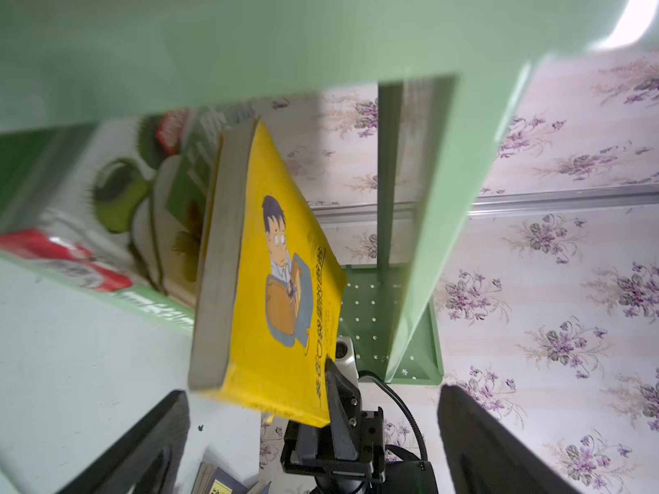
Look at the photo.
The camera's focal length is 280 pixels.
**Question:** Out of the green nature book at (106, 201) and the yellow cartoon-man book at (268, 274), which one is the farther away? Reply in plain English.
**Answer:** It would be the yellow cartoon-man book.

**Question:** Which of the two, the spot at (632, 248) or the spot at (436, 217), is further from the camera? Reply in plain English.
**Answer:** The spot at (632, 248) is deeper.

**Question:** What's the z-distance of the spot at (400, 445) from the camera? Roughly is fine. Reply in plain English.
**Answer:** About 66 centimeters.

**Question:** What's farther from the viewpoint: the spot at (493, 80) or the spot at (523, 267)? Reply in plain English.
**Answer:** It would be the spot at (523, 267).

